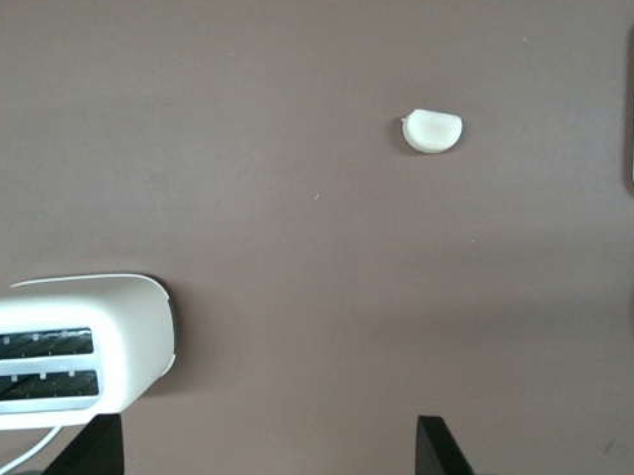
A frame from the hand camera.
**Question:** How far away does the toaster at (39, 354) sit from the point where this was shot? Reply in plain English.
**Answer:** In this image, the depth of the toaster at (39, 354) is roughly 0.508 m.

**Question:** How far away does point (21, 411) sit from the point where this was shot? Reply in plain English.
**Answer:** In this image, the depth of point (21, 411) is roughly 0.484 m.

**Question:** How far away does point (150, 197) sit from the point where this was shot? Reply in plain English.
**Answer:** In this image, the depth of point (150, 197) is roughly 0.616 m.

**Question:** How far away does point (93, 376) sit from the point where this was shot? Reply in plain English.
**Answer:** In this image, the depth of point (93, 376) is roughly 0.504 m.

**Question:** How far away does point (290, 12) sit from the point where this was shot? Reply in plain English.
**Answer:** In this image, the depth of point (290, 12) is roughly 0.604 m.

